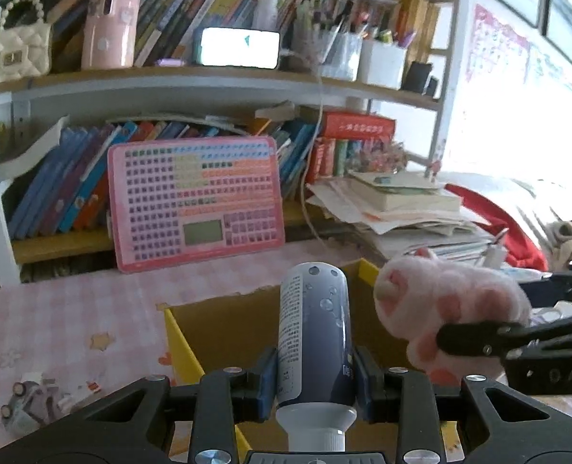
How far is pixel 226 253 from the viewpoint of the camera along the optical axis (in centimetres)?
63.2

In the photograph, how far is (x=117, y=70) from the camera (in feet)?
1.518

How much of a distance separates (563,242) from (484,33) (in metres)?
1.022

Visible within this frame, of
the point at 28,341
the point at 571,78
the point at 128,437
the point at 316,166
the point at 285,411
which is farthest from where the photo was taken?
the point at 571,78

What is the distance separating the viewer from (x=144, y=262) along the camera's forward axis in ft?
1.853

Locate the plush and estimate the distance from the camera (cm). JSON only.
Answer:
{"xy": [451, 307], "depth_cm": 17.4}

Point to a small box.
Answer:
(74,401)

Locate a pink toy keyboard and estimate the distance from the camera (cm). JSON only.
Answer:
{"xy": [196, 207], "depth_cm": 60.9}

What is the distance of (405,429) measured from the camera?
64mm

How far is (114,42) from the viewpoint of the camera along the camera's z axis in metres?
0.431

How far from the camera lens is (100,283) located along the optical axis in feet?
1.704

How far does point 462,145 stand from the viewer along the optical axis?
4.143 ft

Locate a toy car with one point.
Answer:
(24, 405)

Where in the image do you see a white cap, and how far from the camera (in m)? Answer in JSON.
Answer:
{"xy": [316, 421], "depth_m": 0.111}

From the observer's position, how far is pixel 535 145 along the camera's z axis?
1.523m

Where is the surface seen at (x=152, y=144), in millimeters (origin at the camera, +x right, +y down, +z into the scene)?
(-231, -155, 573)

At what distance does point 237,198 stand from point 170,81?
0.262 meters

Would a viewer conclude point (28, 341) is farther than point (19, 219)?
No

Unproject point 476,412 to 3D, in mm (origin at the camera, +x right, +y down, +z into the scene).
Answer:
(45, 42, 68)

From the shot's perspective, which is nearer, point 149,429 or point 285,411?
point 149,429

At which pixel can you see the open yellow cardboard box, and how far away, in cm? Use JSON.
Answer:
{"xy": [182, 345], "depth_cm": 26.0}

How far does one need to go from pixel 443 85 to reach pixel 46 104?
2.979 ft

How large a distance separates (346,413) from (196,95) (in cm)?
75.2
